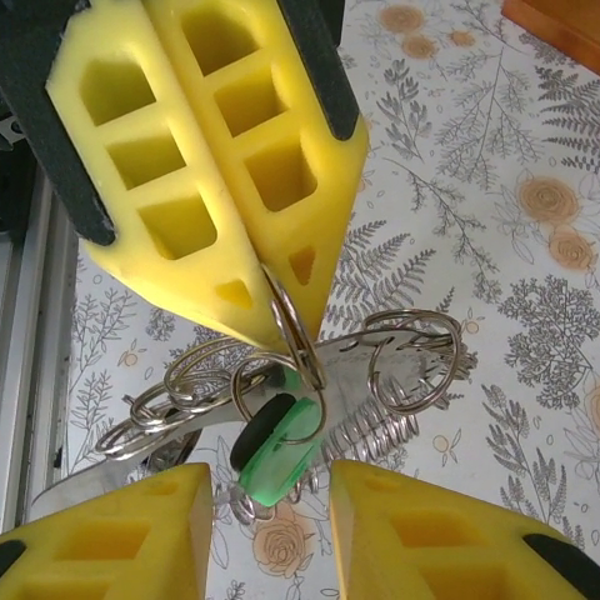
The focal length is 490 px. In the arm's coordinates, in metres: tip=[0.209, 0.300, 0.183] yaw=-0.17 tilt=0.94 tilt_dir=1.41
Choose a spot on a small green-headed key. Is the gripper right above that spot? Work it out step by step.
Small green-headed key: at (276, 448)
Spot straight below the gripper: (271, 491)
Gap right in the image ≈ 0.002 m
Gap up in the image ≈ 0.007 m
Image right, in the arm's axes = (cos(yaw), sin(yaw)) = (cos(-0.17), sin(-0.17)) = (0.986, -0.169)
Image up, in the arm's axes = (-sin(yaw), cos(yaw)) = (0.169, 0.986)
Move = gap right · image right + gap up · image up = 0.002 · (0.986, -0.169) + 0.007 · (0.169, 0.986) = (0.003, 0.007) m
Target = tip + move = (0.209, 0.300) + (0.003, 0.007) = (0.212, 0.307) m
Distance to move = √(0.003² + 0.007²) = 0.008 m
Lined up (within 0.02 m)? 0.008 < 0.02, so yes
